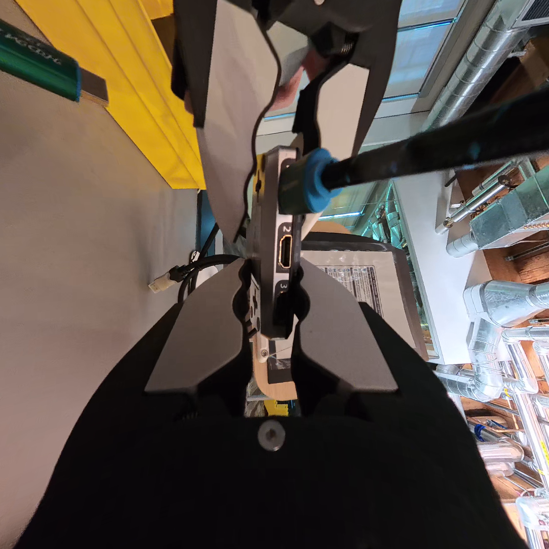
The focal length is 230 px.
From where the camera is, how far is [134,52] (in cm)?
21.4

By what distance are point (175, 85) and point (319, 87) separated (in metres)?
0.065

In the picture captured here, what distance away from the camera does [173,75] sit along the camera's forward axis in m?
0.099

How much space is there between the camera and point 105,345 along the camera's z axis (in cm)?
23.7

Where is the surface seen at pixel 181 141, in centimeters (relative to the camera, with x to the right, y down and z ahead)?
(-12.4, -17.7, 30.8)

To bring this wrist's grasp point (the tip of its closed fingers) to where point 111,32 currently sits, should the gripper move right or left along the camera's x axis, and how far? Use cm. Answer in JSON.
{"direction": "left", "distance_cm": 14.1}

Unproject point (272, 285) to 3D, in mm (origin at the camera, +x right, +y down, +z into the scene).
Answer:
(-1, 5, 108)

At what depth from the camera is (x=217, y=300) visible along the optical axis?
0.096m

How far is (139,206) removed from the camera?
0.314 meters

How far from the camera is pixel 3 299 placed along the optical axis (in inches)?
6.24

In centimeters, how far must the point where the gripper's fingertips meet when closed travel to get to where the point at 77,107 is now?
26.8

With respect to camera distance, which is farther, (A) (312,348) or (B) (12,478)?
(B) (12,478)

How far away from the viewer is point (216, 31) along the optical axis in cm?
8.3

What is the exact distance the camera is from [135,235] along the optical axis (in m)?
0.301

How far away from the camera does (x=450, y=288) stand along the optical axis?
8.647 ft

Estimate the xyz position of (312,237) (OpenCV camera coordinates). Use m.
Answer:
(0.080, -0.079, 0.488)

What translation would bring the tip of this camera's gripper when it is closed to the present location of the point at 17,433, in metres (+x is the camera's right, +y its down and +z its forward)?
(-0.176, 0.116, 0.014)

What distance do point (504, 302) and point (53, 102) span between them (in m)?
3.020

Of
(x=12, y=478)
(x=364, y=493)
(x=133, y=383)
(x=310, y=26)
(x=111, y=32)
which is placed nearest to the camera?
(x=364, y=493)

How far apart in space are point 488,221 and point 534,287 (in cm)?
65.6

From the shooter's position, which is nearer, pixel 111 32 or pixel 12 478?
pixel 12 478

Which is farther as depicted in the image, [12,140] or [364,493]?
[12,140]

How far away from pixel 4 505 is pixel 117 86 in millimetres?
360

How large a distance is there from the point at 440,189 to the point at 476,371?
218.9 cm

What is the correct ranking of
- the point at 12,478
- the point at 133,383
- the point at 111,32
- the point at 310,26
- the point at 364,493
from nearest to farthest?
1. the point at 364,493
2. the point at 133,383
3. the point at 310,26
4. the point at 12,478
5. the point at 111,32

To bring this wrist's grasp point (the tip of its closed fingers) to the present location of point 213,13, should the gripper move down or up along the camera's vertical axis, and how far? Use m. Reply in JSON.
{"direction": "up", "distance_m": 0.085}

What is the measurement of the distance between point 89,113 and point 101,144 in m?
0.029
